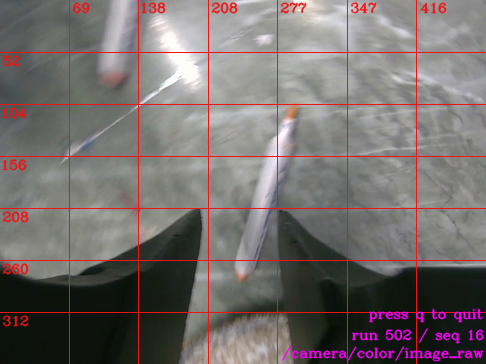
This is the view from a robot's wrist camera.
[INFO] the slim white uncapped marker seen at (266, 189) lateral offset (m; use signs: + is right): 0.015
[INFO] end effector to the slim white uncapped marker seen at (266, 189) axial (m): 0.027
